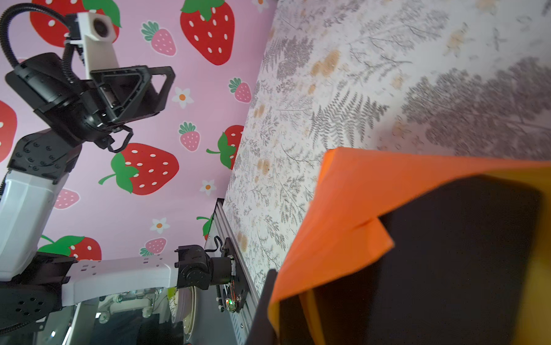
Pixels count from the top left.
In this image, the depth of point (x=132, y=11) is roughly 0.566 m.
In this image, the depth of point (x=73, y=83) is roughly 0.285 m.
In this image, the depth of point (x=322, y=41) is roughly 0.411 m.
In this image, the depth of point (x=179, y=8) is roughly 0.605 m.
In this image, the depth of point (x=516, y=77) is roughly 0.166 m.
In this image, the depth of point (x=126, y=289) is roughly 0.435 m.
